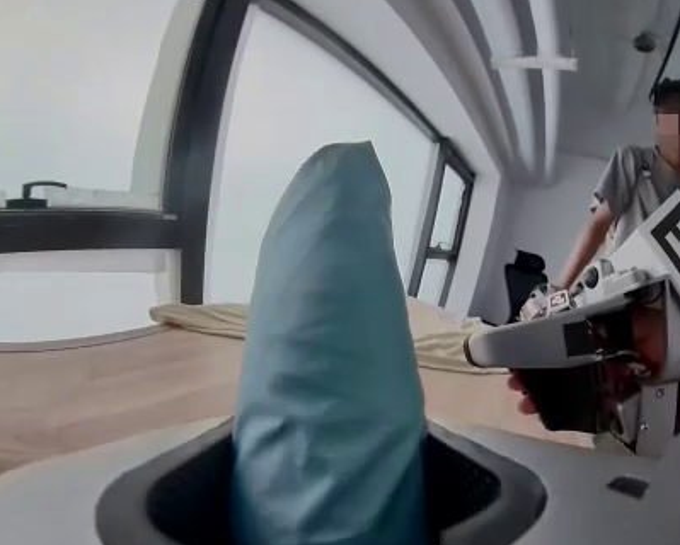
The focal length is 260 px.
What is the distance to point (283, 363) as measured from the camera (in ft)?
0.288

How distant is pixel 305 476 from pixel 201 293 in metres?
0.801

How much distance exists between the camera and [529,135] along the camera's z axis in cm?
176.4

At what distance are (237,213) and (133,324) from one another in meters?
0.524

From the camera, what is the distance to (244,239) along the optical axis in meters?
0.938

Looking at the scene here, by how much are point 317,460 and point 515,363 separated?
13.2cm

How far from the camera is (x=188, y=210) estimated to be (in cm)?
66.3

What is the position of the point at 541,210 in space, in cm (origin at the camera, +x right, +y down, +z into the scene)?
(249.0, -79.7, 275.1)

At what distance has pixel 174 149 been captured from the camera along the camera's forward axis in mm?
612

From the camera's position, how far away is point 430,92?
126.4cm

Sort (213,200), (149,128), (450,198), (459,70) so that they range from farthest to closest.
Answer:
(450,198)
(459,70)
(213,200)
(149,128)

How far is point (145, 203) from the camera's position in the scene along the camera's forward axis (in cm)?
63.3

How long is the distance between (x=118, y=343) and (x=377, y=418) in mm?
473

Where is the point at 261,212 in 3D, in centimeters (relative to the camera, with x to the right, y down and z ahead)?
(-30.2, -23.8, 96.4)

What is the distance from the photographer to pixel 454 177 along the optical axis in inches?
91.78

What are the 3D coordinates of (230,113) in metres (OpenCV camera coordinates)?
(-0.362, -0.551, 0.765)

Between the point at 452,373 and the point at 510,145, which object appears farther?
the point at 510,145

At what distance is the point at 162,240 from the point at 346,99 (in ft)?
3.410

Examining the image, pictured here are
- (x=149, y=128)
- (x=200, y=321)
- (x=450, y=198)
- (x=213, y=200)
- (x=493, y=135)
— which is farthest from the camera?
(x=450, y=198)

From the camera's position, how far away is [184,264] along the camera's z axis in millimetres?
691

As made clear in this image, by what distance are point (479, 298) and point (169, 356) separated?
330.9cm

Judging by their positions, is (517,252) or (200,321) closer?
(200,321)

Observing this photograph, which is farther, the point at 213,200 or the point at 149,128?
the point at 213,200
